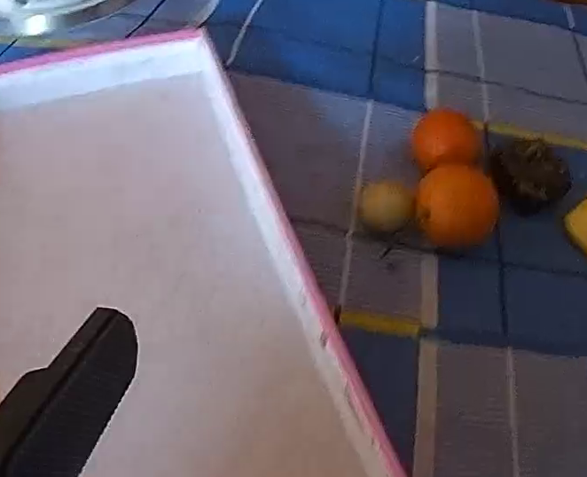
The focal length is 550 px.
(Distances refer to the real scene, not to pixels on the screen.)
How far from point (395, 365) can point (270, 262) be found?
0.237 ft

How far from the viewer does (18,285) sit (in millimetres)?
231

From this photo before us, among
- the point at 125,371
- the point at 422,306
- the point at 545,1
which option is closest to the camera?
the point at 125,371

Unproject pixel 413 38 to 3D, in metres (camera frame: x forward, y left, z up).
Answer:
(0.383, -0.089, 0.149)

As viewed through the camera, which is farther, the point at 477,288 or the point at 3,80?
the point at 3,80

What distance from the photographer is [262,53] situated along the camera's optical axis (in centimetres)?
35.0

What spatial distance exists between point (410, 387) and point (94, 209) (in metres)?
0.171

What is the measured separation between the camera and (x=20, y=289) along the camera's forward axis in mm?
230

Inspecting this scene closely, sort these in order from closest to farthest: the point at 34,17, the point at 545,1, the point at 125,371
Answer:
the point at 125,371 < the point at 34,17 < the point at 545,1

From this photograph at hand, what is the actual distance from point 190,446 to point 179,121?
0.181m

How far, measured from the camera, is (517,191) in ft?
0.913

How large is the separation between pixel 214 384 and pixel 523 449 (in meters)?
0.129

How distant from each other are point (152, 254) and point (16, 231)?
0.074 metres

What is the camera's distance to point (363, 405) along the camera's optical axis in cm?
18.0

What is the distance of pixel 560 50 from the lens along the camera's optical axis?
39.4 centimetres

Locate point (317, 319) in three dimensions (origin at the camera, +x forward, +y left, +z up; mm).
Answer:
(205, -9, -31)

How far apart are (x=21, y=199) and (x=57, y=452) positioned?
0.706 ft

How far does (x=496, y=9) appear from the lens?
0.424 metres

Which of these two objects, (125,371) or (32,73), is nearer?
(125,371)

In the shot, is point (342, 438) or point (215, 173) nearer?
point (342, 438)

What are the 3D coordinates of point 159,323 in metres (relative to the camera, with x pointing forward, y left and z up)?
(0.228, 0.058, -0.037)

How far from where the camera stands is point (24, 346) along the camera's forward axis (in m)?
0.214

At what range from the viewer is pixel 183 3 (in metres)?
0.391
